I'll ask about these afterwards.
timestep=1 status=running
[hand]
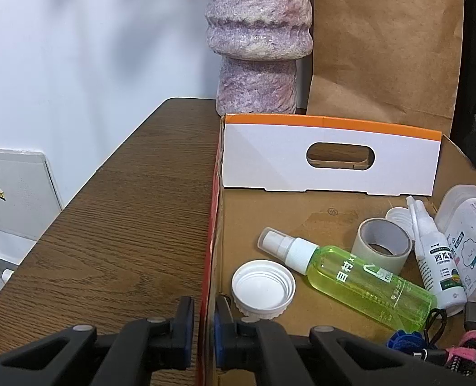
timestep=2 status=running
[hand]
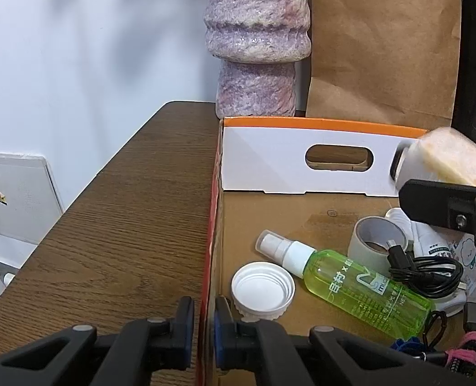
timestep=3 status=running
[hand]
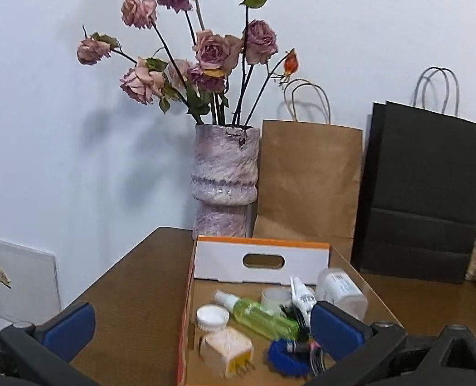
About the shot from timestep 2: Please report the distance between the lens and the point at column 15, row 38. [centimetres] 53.3 cm
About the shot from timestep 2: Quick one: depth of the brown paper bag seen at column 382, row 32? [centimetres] 37.0 cm
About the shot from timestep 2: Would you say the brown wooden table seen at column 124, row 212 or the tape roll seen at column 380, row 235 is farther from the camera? the brown wooden table
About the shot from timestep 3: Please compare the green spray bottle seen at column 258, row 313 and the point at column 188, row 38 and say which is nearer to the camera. the green spray bottle seen at column 258, row 313
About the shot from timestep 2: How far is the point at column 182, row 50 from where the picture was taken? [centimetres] 51.1 cm
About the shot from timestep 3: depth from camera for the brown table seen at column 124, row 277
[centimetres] 51.8 cm
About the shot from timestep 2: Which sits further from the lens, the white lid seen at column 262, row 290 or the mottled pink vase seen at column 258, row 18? the mottled pink vase
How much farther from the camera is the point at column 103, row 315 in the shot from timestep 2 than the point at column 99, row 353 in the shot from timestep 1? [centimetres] 13.3 cm
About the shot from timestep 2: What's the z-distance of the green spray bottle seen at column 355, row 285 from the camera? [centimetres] 20.1 cm
